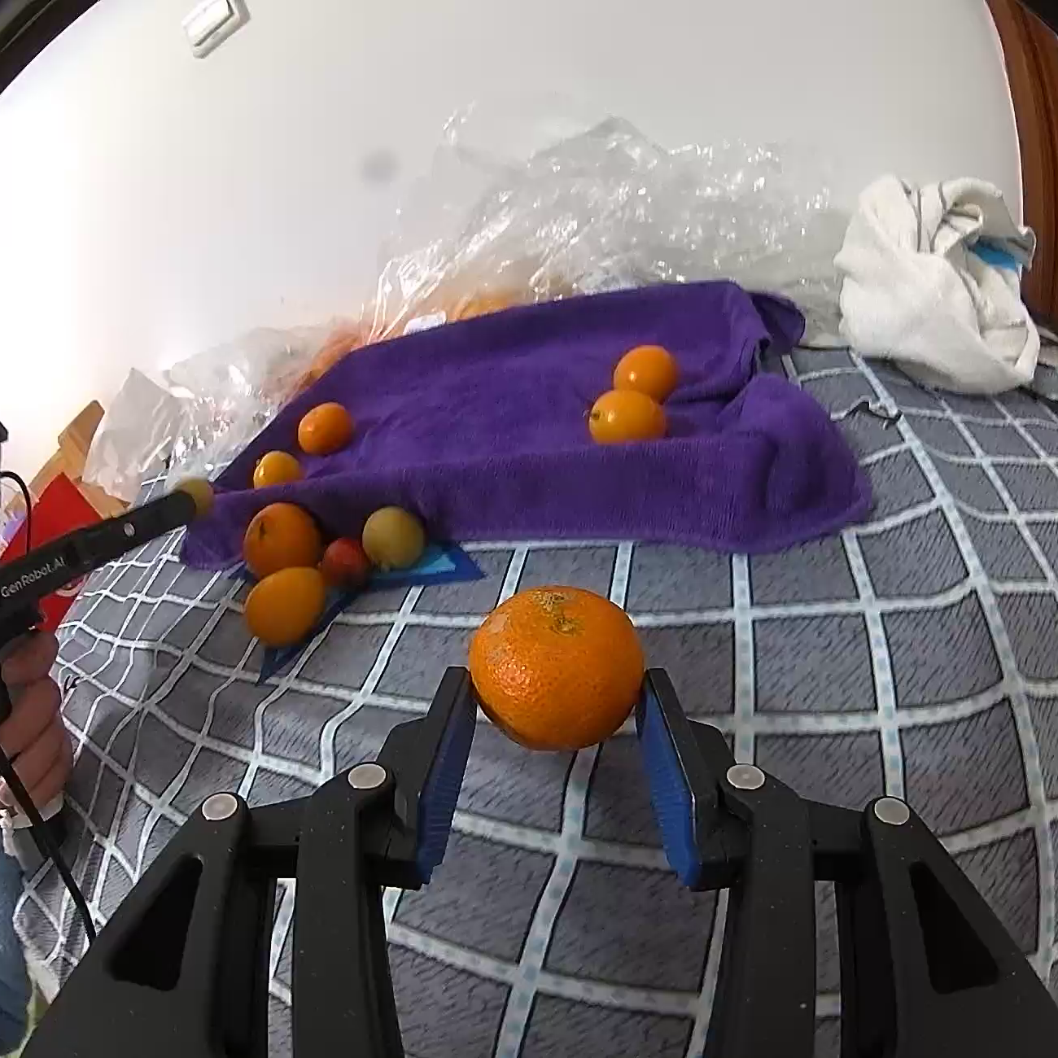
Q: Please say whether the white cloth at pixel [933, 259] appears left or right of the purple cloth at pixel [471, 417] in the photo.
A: right
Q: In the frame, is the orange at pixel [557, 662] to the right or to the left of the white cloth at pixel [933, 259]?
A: left
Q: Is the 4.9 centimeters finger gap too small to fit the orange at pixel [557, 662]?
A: Nope
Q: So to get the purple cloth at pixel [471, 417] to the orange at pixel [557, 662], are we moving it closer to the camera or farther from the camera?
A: closer
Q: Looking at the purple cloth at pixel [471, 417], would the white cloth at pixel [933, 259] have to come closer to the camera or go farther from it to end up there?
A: farther
